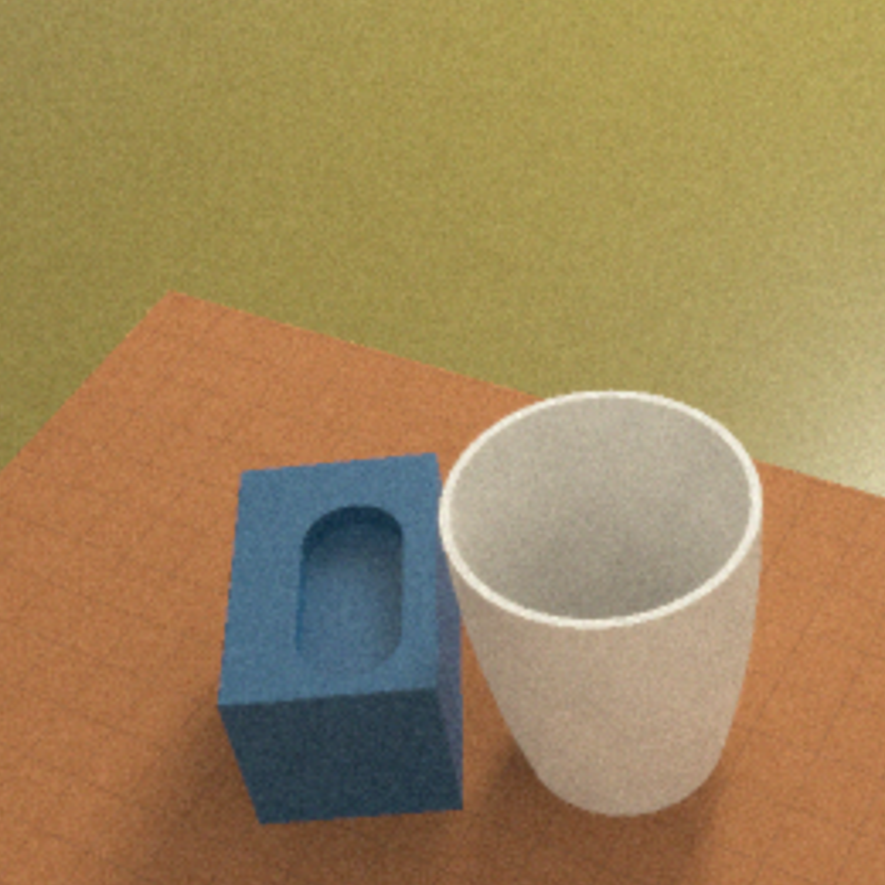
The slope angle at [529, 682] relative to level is 85°.
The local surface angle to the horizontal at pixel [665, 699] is 85°.
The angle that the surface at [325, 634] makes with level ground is 0°.
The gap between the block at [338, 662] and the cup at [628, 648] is 0.010 m.
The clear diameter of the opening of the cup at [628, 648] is 0.093 m.
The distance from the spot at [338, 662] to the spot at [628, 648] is 0.116 m.
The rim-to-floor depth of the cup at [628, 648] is 0.115 m.
